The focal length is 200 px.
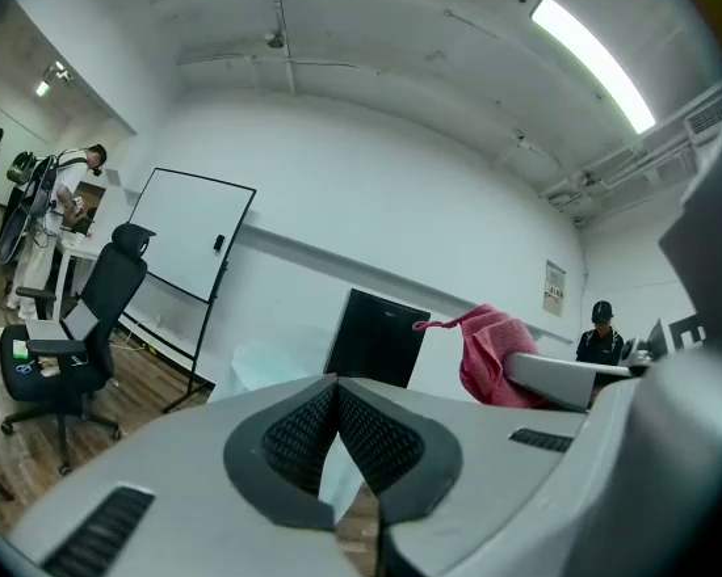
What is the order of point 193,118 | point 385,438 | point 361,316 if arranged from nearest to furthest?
point 385,438
point 361,316
point 193,118

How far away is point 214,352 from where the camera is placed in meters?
1.342

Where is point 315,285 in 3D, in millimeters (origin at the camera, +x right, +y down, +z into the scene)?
(-346, -23, 1487)

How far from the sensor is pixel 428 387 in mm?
1506

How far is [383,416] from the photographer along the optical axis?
0.071m

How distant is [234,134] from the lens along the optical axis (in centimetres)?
130.7

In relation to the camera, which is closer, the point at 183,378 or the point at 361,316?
the point at 361,316

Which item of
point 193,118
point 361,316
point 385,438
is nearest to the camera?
point 385,438

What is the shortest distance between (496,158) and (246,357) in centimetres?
269.2

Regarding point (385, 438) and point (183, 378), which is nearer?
point (385, 438)

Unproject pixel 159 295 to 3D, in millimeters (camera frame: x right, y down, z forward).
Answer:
(-1811, 97, 1276)

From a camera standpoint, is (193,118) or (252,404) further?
(193,118)

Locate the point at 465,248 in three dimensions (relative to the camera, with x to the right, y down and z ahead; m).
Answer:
(0.867, -0.320, 1.541)

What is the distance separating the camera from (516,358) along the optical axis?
134 mm

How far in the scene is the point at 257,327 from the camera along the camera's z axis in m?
1.406

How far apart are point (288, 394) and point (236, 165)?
1919 millimetres

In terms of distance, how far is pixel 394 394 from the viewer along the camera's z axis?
0.092 metres

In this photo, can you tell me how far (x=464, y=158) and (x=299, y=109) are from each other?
166.0cm

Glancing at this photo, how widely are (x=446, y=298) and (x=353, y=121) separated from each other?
1787mm

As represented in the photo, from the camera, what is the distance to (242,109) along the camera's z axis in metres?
1.325

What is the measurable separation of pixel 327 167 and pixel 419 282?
3.825ft

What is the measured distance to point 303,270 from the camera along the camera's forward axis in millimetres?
1479

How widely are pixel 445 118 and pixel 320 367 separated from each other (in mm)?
2283
